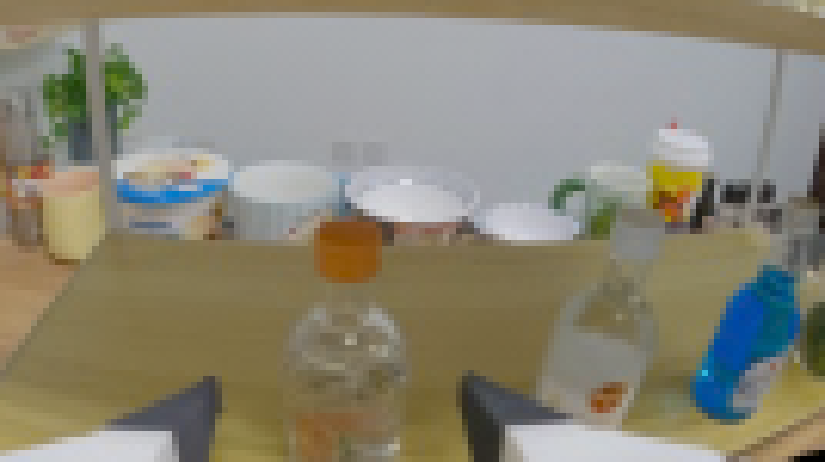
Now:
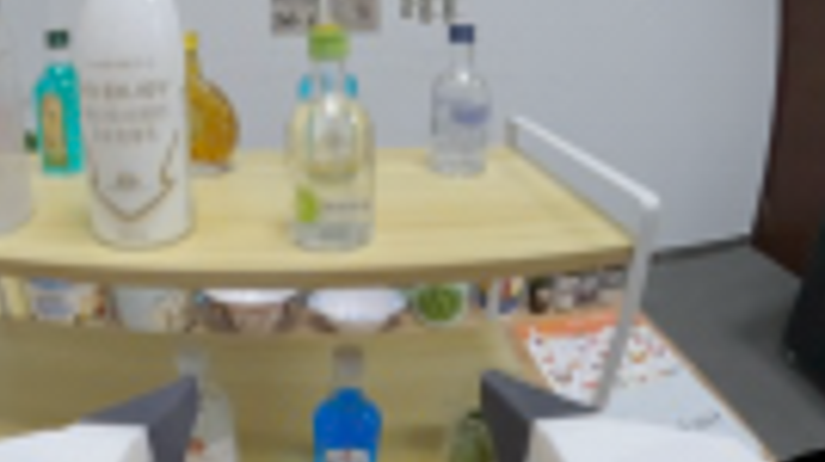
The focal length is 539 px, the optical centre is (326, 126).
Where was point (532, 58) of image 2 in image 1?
hidden
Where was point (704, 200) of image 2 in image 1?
[766, 164]
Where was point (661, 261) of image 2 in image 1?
hidden
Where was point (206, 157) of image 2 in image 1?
out of view
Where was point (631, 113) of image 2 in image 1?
[704, 68]
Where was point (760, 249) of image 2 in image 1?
[813, 220]
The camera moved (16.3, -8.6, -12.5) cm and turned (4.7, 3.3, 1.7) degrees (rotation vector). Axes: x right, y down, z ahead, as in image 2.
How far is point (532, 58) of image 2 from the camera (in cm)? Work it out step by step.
Match in image 1: hidden, so can't triangulate
Estimated depth ≈ 207.3 cm
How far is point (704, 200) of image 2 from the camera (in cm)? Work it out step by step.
Match in image 1: (766, 164)
Lens distortion: too large to triangulate
Estimated depth ≈ 226.3 cm
